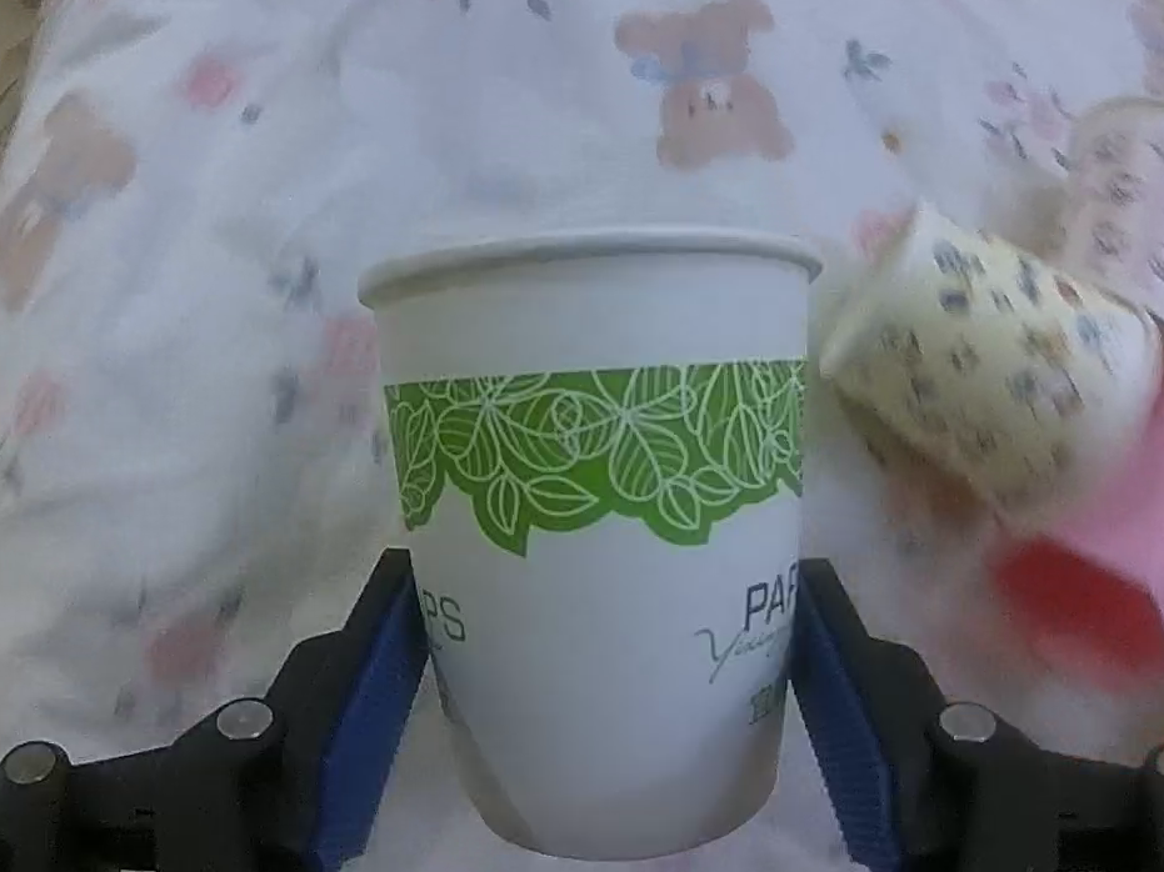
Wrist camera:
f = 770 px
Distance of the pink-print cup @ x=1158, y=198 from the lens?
around 17.5 centimeters
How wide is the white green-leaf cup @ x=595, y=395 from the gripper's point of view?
around 5.1 centimeters
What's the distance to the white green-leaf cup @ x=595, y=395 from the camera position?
around 8.5 centimeters
